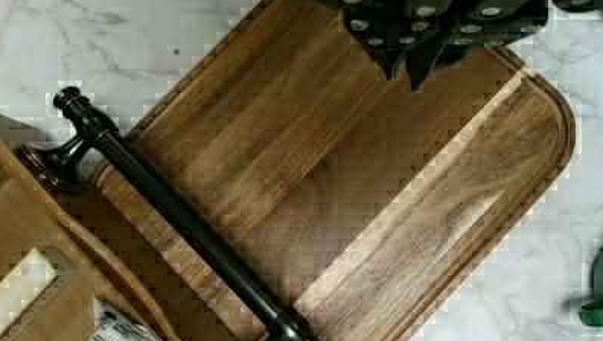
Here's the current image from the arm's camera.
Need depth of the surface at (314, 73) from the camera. Approximately 446 millimetres.
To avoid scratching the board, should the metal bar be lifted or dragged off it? lifted
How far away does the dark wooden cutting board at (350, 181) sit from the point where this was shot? About 425 millimetres.
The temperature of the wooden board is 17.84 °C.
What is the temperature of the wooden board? 17.84 °C
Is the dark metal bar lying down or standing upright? lying down
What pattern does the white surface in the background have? grey marble veining
